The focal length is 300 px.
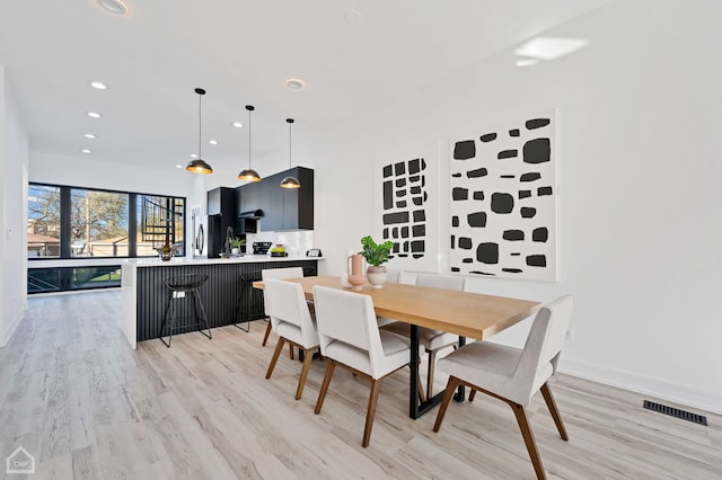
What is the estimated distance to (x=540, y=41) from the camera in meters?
2.76

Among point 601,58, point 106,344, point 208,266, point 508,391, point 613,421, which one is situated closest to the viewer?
point 508,391

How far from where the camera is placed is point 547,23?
262cm

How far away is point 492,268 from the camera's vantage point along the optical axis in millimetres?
3043

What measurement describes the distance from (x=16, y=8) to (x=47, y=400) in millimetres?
3048

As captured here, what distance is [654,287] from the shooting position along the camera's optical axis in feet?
7.43

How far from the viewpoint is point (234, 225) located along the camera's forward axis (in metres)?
6.86

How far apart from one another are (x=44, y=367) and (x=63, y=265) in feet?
16.9

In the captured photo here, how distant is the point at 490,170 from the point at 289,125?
3.21 m

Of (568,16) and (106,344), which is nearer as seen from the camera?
(568,16)

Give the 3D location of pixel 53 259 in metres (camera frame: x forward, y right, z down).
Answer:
(6.39, -6.47, 0.42)

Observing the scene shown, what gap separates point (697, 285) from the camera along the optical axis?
2119 mm

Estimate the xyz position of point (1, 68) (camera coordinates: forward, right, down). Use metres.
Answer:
(3.18, -3.76, -1.80)

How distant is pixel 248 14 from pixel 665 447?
4070mm

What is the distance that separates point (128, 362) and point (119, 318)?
2218 millimetres

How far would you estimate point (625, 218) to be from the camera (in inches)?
93.4

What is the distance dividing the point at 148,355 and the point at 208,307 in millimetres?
1078

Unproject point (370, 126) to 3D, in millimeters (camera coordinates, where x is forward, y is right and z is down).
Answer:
(4297, 136, -1606)

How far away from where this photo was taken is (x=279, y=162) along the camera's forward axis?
19.9ft

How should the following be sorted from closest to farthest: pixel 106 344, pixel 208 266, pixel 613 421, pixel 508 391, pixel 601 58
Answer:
1. pixel 508 391
2. pixel 613 421
3. pixel 601 58
4. pixel 106 344
5. pixel 208 266

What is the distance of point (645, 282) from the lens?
2301mm

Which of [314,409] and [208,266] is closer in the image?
[314,409]
